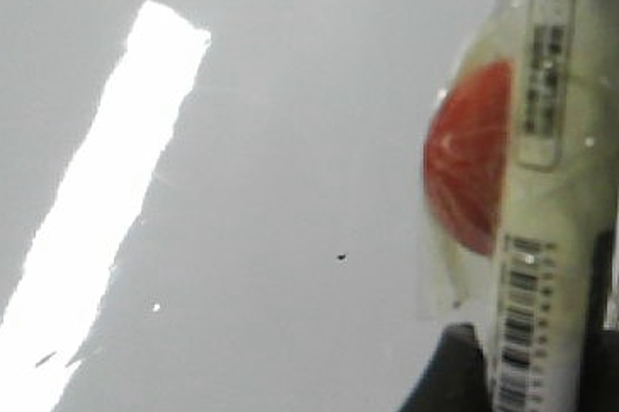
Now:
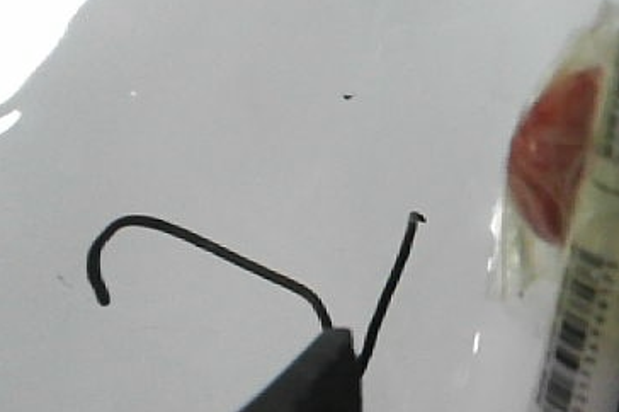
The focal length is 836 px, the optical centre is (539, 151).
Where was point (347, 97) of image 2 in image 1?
[341, 258]
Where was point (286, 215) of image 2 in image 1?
[311, 381]
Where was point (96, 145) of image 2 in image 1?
[132, 364]
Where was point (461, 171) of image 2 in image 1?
hidden
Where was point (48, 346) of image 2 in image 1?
out of view
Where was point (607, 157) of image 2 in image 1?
moved
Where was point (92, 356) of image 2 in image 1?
out of view
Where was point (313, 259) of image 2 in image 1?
out of view
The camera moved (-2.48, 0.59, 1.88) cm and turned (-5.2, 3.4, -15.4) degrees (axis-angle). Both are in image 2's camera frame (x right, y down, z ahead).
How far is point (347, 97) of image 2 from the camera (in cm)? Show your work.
In image 1: (341, 258)
Lens distortion: small
Corrected for the turn = (341, 258) rotated by (5.2, -3.4, 15.4) degrees = (278, 120)
Parallax in x = 278 - 347 = -69 px
Pixels from centre = 278 - 539 = -261 px
Depth = (focal length · move right - pixels from centre · move ahead) / parallax = (836 · (-2.48) - (-261) · 1.88) / (-69) = (-2073.28 - (-490.68)) / (-69) = -1582.6 / (-69) = 22.9 cm
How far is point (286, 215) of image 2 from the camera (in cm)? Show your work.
In image 1: (311, 381)
Lens distortion: small
Corrected for the turn = (311, 381) rotated by (5.2, -3.4, 15.4) degrees = (218, 231)
Parallax in x = 218 - 286 = -68 px
Pixels from centre = 218 - 539 = -321 px
Depth = (focal length · move right - pixels from centre · move ahead) / parallax = (836 · (-2.48) - (-321) · 1.88) / (-68) = (-2073.28 - (-603.48)) / (-68) = -1469.8 / (-68) = 21.6 cm
